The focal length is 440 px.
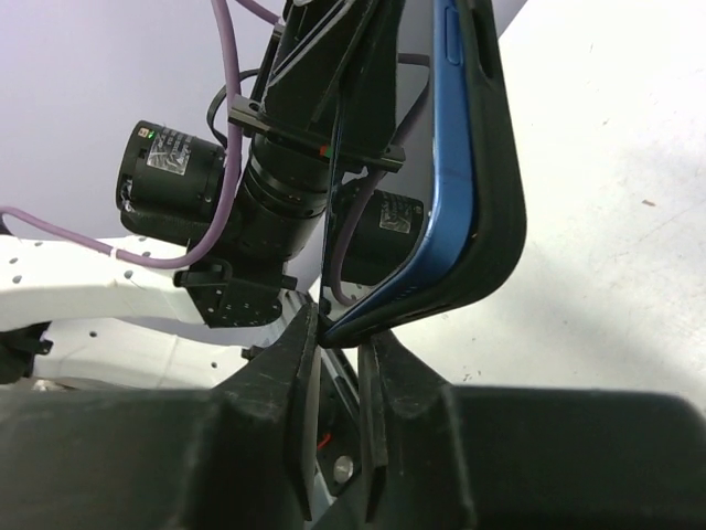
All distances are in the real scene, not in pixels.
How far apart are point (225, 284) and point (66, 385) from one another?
23.7 cm

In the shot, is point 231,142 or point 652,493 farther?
point 231,142

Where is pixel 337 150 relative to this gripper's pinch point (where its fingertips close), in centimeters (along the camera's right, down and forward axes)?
(-0.3, -6.7, 3.6)

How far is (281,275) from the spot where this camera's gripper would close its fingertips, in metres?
0.158

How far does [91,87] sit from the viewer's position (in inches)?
21.86

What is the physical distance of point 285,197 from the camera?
0.244 metres

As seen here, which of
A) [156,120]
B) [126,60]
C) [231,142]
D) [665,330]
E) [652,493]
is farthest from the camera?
[156,120]

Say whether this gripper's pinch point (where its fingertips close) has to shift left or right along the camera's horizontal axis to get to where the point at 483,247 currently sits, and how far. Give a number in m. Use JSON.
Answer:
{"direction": "right", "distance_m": 0.028}

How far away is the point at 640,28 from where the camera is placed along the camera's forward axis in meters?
0.492

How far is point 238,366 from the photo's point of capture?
18.74 inches

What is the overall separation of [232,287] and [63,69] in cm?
45.1

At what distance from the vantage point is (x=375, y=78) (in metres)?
0.159

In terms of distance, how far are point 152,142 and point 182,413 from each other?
0.247m

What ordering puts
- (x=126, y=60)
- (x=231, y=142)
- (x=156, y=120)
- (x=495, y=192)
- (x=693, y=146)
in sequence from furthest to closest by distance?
(x=156, y=120) > (x=126, y=60) > (x=693, y=146) > (x=231, y=142) > (x=495, y=192)

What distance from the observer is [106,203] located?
624 millimetres

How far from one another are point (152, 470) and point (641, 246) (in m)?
0.443

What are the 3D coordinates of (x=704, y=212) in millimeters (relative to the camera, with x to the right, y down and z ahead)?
(292, -42, 355)

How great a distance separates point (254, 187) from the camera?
248mm

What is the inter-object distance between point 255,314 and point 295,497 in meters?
0.258

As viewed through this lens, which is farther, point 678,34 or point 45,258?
point 678,34

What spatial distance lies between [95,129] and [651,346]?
0.672 m

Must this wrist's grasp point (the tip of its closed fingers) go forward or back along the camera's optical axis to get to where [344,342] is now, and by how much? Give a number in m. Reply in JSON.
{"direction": "back", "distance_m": 0.035}

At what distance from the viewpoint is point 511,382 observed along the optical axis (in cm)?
41.2

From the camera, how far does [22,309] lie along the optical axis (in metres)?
0.335

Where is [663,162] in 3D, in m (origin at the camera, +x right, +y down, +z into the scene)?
(0.292, -0.094, 0.400)

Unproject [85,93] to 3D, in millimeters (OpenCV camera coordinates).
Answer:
(-343, -220, 555)

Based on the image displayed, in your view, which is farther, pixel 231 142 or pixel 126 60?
pixel 126 60
